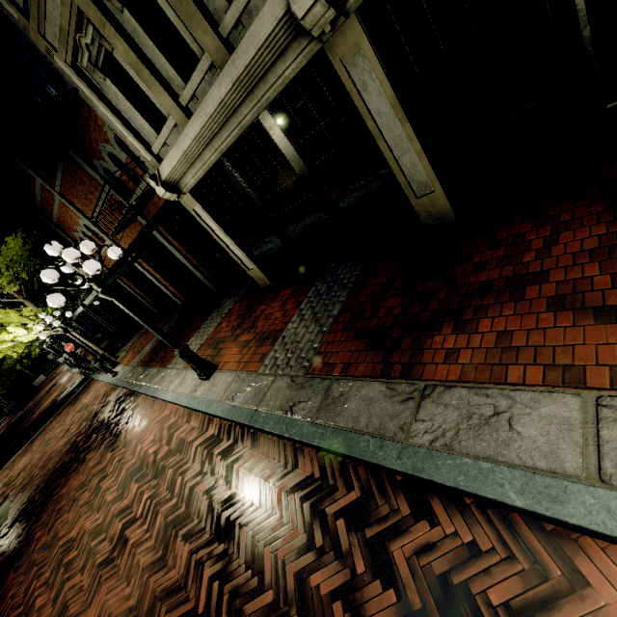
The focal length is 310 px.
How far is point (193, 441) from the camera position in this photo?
17.8 ft

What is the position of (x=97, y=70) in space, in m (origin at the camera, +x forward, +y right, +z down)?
(5.93, -4.05, -4.57)

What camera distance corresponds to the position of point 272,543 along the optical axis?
3.06 m

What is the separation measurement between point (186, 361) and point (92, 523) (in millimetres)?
3263

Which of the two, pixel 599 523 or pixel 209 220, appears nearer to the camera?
pixel 599 523

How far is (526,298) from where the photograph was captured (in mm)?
3064

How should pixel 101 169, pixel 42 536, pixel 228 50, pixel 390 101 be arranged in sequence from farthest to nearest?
1. pixel 101 169
2. pixel 42 536
3. pixel 228 50
4. pixel 390 101

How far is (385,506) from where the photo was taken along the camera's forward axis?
2633mm

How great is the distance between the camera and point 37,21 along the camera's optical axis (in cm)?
557

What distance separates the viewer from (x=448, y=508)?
92.0 inches

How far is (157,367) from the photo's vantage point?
9.73 meters

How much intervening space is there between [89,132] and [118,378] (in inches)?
342

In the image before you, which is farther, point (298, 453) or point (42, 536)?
point (42, 536)

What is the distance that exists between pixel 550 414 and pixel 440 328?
141cm

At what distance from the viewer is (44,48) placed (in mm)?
5957

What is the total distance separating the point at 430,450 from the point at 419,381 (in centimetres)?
73

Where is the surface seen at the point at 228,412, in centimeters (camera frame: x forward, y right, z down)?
(505, -130, 170)

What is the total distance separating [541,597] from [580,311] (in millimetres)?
2095

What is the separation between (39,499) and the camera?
8.41 metres

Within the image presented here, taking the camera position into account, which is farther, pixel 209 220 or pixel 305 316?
pixel 209 220

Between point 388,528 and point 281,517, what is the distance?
1216 mm

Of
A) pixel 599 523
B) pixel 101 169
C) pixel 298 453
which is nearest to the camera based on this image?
pixel 599 523

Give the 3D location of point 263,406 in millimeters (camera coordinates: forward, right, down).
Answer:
(4562, -663, 1447)
